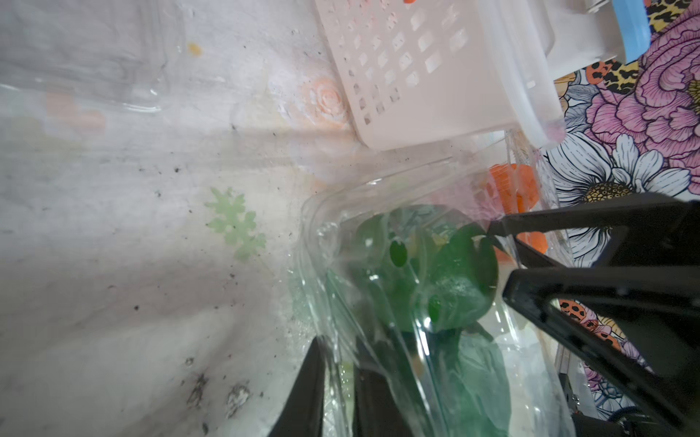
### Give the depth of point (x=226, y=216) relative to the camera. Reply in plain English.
Measured from the camera, point (x=226, y=216) is 0.108 meters away.

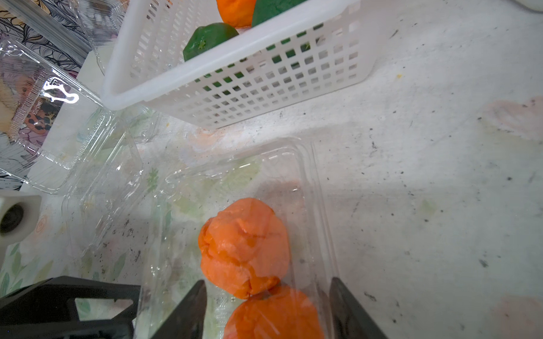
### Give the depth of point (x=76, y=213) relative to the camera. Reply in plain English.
Measured from the camera, point (x=76, y=213) is 0.308 meters away.

